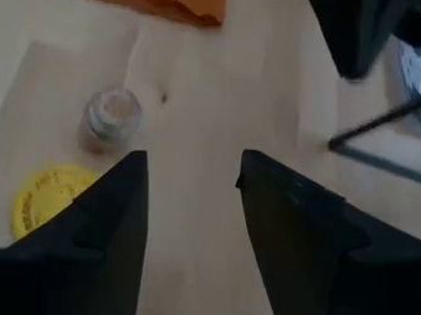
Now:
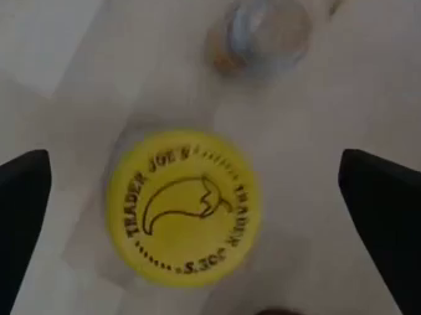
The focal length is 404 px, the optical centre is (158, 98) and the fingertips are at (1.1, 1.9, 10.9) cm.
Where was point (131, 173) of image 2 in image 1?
[25, 194]
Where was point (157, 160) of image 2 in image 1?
[40, 181]
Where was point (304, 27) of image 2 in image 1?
[133, 105]
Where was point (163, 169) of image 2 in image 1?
[44, 186]
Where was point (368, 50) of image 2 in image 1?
[191, 121]
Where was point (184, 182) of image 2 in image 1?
[56, 190]
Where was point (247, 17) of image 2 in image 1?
[95, 104]
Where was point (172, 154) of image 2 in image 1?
[48, 176]
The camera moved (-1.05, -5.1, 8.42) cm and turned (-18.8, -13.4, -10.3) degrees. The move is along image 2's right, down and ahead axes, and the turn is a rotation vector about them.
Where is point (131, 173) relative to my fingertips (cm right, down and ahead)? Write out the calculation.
Match in image 1: (25, 194)
Lens distortion: small
Without the rotation = (25, 194) rotated by (18.8, 13.4, 10.3) degrees = (123, 43)
Parallax in y = 43 - 173 = -130 px
Pixels from centre = 43 - 98 = -55 px
Depth = (focal length * move down - pixels from centre * move ahead) / parallax = (404 * (-5.1) - (-55) * 8.42) / (-130) = (-2060.4 - (-463.1)) / (-130) = -1597.3 / (-130) = 12.3 cm
Right of the camera = (x - centre x) * depth / focal length = (131 - 158) * 12.3 / 404 = -0.8 cm
Down from the camera = (y - centre y) * depth / focal length = (173 - 98) * 12.3 / 404 = 2.3 cm
From the fingertips = (right, down, depth) - fingertips = (-0.8, 2.3, 12.3) - (1.1, 1.9, 10.9) = (-1.9, 0.4, 1.4) cm
Between the fingers? maybe
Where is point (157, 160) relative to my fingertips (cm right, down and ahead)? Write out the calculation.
Match in image 1: (40, 181)
Lens distortion: small
Without the rotation = (40, 181) rotated by (18.8, 13.4, 10.3) degrees = (138, 33)
Parallax in y = 33 - 160 = -127 px
Pixels from centre = 33 - 98 = -65 px
Depth = (focal length * move down - pixels from centre * move ahead) / parallax = (404 * (-5.1) - (-65) * 8.42) / (-127) = (-2060.4 - (-547.3)) / (-127) = -1513.1 / (-127) = 11.9 cm
Right of the camera = (x - centre x) * depth / focal length = (157 - 158) * 11.9 / 404 = 0.0 cm
Down from the camera = (y - centre y) * depth / focal length = (160 - 98) * 11.9 / 404 = 1.8 cm
From the fingertips = (right, down, depth) - fingertips = (0.0, 1.8, 11.9) - (1.1, 1.9, 10.9) = (-1.1, -0.1, 1.0) cm
Between the fingers? maybe
